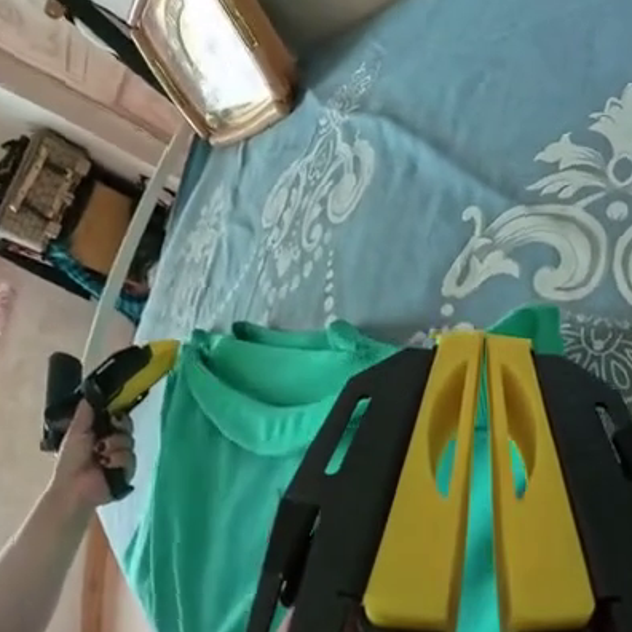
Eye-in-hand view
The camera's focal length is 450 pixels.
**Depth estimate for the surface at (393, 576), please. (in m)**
0.061 m

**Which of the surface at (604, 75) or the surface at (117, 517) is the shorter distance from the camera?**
the surface at (604, 75)

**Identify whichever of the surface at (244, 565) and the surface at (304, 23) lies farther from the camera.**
the surface at (304, 23)

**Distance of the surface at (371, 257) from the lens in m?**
0.408 m

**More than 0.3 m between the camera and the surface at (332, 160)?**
yes

